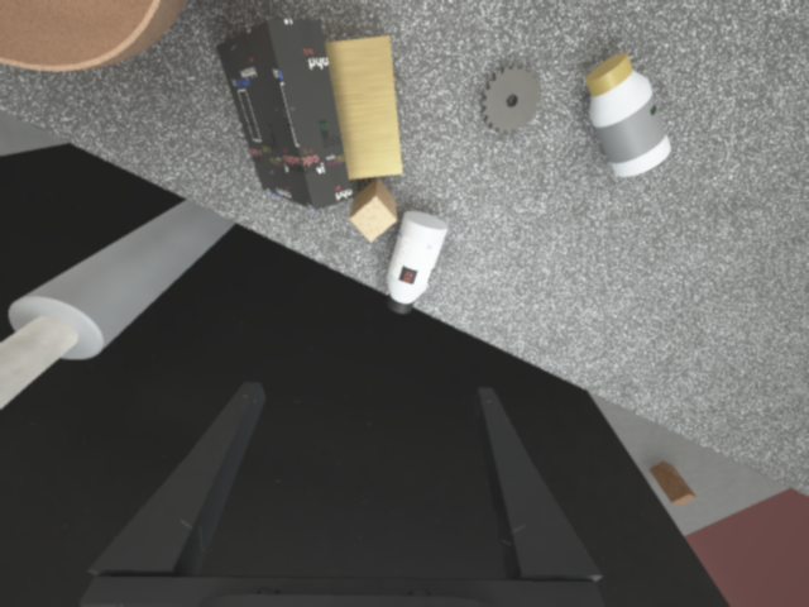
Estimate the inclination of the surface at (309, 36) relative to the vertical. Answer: 52°
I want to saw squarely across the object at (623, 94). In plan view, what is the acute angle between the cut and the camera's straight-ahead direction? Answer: 50°
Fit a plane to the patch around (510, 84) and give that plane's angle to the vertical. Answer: 90°
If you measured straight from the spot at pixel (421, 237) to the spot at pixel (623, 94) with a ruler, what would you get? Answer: 0.190 m
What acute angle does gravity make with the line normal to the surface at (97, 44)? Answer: 64°
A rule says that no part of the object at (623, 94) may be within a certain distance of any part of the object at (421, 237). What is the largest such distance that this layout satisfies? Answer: 0.149 m
